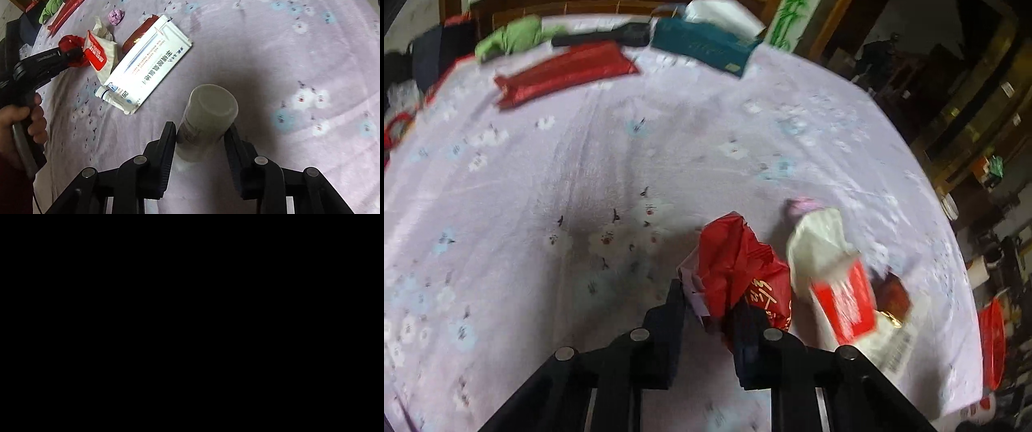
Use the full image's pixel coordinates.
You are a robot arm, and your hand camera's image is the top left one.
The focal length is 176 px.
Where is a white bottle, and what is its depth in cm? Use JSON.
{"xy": [209, 113], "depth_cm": 9.0}
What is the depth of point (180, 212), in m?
0.140
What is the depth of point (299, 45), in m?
0.171
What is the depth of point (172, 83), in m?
0.199
